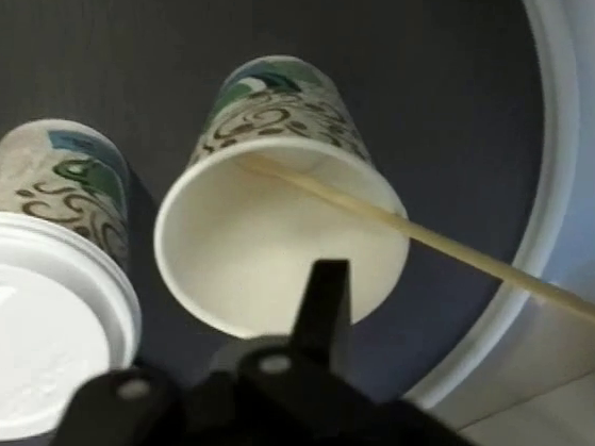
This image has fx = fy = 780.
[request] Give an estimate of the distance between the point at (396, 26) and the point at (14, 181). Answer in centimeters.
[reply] 17.5 centimeters
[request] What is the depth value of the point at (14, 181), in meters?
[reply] 0.307 meters
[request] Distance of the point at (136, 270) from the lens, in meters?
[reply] 0.424 meters
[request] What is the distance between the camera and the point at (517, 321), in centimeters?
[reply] 49.3 centimeters
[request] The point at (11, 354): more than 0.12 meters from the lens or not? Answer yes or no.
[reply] yes
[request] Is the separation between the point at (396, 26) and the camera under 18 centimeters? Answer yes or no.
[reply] no
